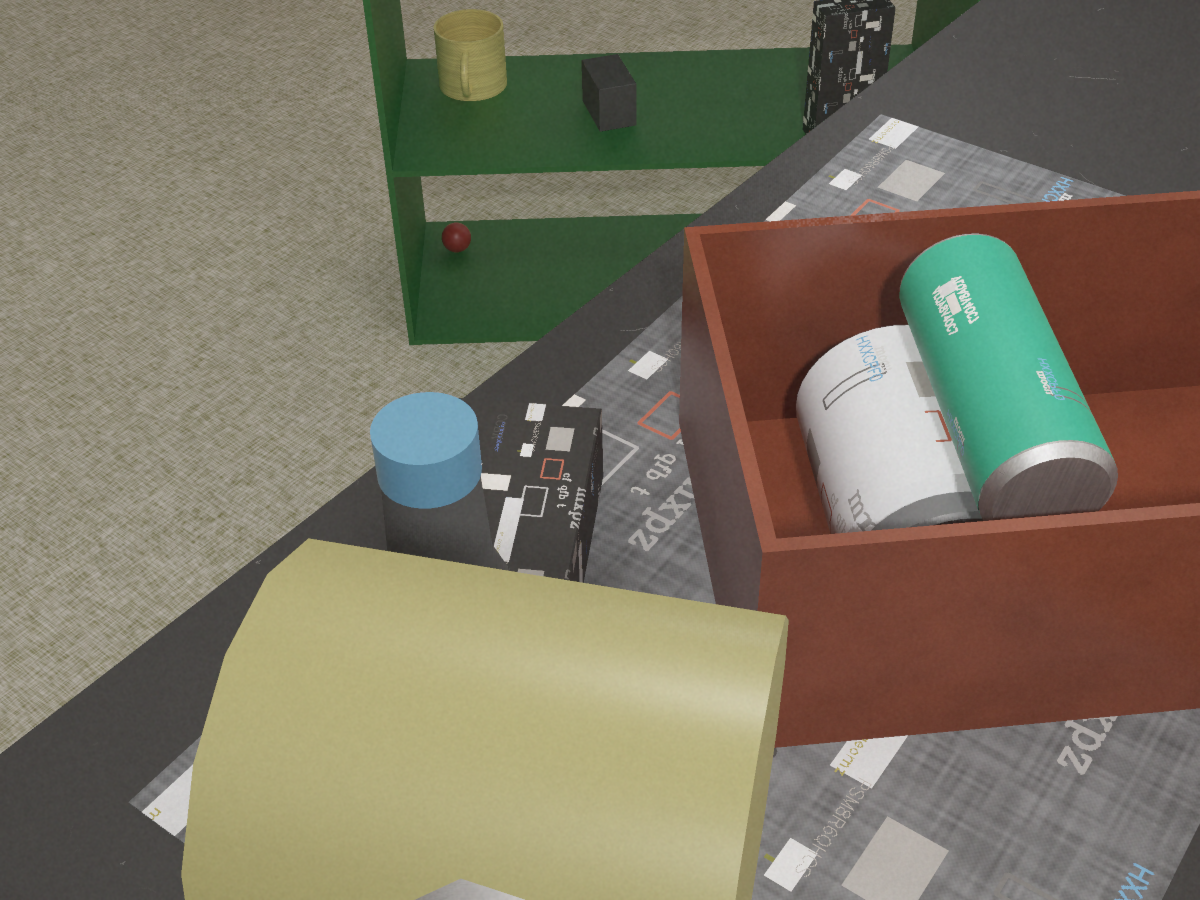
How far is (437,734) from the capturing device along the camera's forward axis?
9.34 inches

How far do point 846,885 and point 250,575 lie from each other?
0.302m

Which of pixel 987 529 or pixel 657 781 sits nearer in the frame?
pixel 657 781

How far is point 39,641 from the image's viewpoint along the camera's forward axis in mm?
1670

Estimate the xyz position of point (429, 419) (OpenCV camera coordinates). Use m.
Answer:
(-0.048, -0.009, 0.420)

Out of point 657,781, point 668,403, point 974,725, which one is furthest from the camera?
point 668,403

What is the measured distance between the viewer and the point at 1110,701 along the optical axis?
24.25 inches

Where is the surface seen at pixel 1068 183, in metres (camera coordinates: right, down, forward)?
(0.284, -0.162, 0.908)

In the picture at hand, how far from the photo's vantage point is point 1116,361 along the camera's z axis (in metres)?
0.751

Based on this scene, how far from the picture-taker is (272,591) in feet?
0.841

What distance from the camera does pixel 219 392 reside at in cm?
197.1

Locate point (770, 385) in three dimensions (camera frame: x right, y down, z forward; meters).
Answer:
(0.084, -0.032, 0.739)

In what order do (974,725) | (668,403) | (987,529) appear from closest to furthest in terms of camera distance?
(987,529)
(974,725)
(668,403)

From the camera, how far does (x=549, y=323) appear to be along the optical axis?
2.051m

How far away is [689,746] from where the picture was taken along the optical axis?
0.762 ft

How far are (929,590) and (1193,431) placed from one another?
26.3 cm

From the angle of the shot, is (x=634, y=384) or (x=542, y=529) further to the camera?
(x=634, y=384)

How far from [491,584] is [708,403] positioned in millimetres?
387

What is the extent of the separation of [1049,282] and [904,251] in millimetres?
77

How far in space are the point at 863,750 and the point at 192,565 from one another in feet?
4.189

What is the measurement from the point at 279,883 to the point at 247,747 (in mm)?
22

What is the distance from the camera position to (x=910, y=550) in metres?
0.539

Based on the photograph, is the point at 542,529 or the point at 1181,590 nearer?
the point at 1181,590
